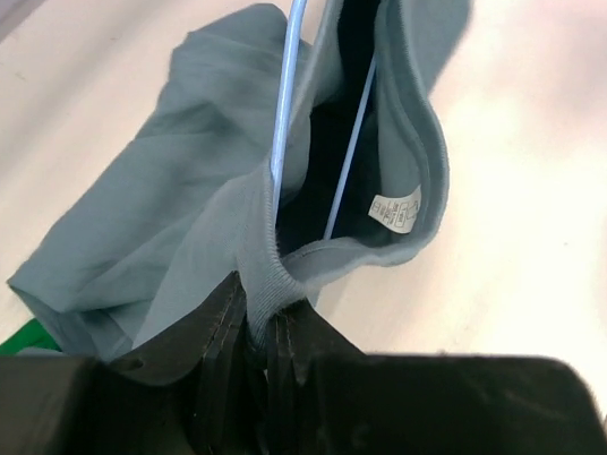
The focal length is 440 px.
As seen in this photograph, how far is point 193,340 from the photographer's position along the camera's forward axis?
0.085m

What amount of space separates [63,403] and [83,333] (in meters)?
0.356

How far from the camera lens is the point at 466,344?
413mm

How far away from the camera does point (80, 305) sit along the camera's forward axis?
339mm

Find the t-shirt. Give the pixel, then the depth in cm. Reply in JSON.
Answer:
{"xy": [180, 180], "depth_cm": 39.2}

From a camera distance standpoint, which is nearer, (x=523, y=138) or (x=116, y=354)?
(x=116, y=354)

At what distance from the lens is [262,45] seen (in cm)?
44.1

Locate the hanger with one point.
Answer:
[288, 112]

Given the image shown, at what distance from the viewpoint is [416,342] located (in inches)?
16.06

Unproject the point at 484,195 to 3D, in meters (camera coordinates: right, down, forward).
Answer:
(0.184, -0.033, 0.462)

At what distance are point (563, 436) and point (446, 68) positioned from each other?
1.740ft

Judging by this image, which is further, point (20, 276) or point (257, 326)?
point (20, 276)

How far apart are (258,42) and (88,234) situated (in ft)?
0.814

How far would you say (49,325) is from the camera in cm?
34.3

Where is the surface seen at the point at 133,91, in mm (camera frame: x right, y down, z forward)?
(-176, -141, 448)

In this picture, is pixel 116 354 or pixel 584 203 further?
pixel 584 203

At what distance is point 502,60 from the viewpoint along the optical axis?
0.517 m

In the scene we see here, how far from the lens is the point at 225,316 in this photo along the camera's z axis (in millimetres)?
100

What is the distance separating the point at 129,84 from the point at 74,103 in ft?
0.193
